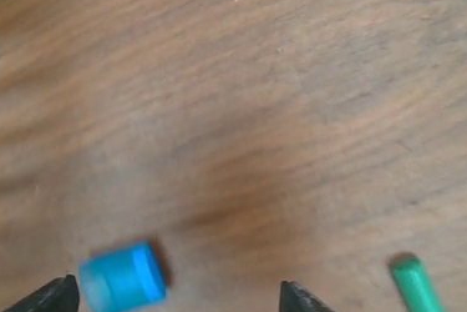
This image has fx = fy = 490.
From the viewpoint of someone looking back toward the camera, is the small green cap at (421,298) on their right or left?
left

Splitting the image with a vertical line between the small green cap at (421,298) and the blue pen cap at (122,281), is the blue pen cap at (122,281) in the left or right part?
left

